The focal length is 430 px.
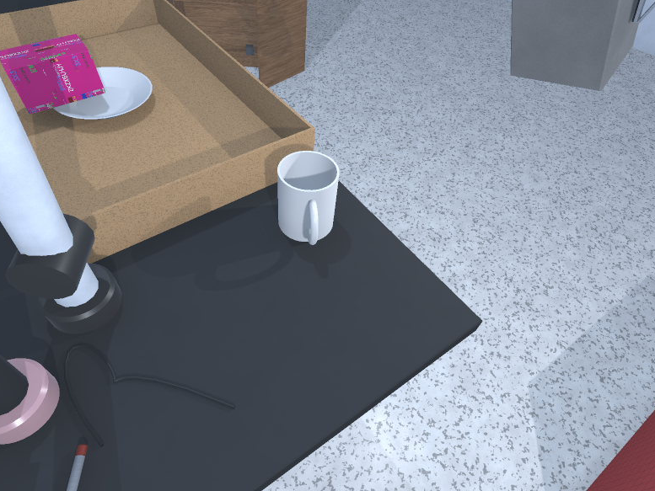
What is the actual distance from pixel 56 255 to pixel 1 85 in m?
0.166

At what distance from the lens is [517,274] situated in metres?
1.522

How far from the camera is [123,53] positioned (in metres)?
0.881

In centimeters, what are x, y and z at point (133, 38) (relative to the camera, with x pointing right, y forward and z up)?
(-42.2, 92.4, 45.1)

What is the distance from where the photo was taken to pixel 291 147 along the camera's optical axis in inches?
25.26

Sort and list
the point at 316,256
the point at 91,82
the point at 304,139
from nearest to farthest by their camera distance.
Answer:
the point at 316,256 → the point at 304,139 → the point at 91,82

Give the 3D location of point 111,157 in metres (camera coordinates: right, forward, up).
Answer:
(-0.344, 0.677, 0.141)

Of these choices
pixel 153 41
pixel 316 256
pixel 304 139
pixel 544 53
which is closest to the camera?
pixel 544 53

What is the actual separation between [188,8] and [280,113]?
1931 mm

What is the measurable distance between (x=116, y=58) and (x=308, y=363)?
0.760 m

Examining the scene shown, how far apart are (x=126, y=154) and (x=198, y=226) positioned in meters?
0.200

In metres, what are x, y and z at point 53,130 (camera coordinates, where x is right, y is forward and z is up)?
(-0.456, 0.707, 0.191)

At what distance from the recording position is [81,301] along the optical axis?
46.9cm

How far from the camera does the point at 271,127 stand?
2.463 feet

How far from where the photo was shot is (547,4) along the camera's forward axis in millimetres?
264

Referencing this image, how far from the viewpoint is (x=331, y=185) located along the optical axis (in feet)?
1.757

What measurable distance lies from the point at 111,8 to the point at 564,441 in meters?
1.540

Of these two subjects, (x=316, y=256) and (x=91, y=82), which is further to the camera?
(x=91, y=82)

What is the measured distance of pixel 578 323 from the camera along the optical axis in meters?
1.409

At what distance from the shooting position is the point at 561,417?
120.5cm

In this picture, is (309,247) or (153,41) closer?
(309,247)

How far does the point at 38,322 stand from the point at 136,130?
367 mm

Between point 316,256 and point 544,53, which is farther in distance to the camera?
point 316,256
